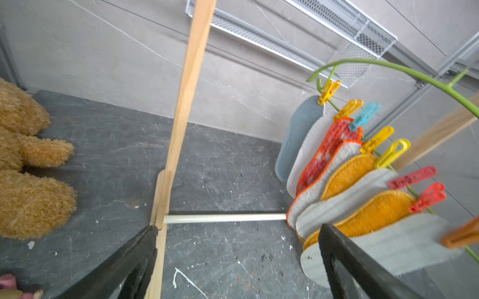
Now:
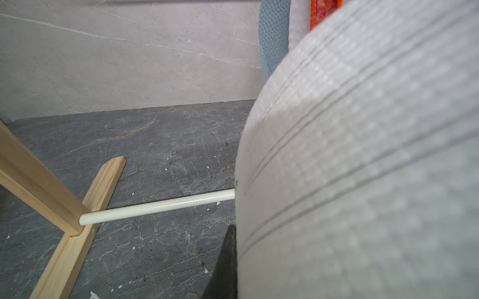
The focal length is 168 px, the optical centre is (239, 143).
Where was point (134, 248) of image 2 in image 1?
[195, 243]
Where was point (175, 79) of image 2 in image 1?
[206, 105]
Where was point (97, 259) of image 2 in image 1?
[173, 247]
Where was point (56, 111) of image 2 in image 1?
[84, 92]
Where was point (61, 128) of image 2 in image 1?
[99, 119]
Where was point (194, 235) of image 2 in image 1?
[229, 240]
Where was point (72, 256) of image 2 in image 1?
[161, 244]
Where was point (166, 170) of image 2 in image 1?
[203, 187]
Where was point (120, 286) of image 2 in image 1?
[192, 266]
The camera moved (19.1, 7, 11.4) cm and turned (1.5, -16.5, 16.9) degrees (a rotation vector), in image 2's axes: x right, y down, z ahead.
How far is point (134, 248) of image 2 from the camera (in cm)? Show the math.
Same point in image 1: (195, 243)
Lens distortion: small, but non-square pixels can throw off triangulation
Estimated depth ≈ 20.2 cm
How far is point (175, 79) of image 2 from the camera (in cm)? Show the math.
Same point in image 1: (206, 105)
Lens distortion: small
Without the rotation = (206, 105) rotated by (-1.5, 16.5, -16.9) degrees = (245, 114)
Parallax in x = 245 - 175 = 70 px
Pixels from centre = 245 - 239 = 6 px
Depth = (focal length × move right - pixels from centre × move ahead) / parallax = (168 × 19.1 - 6 × 11.4) / 70 = (3208.8 - 68.4) / 70 = 3140.4 / 70 = 44.9 cm
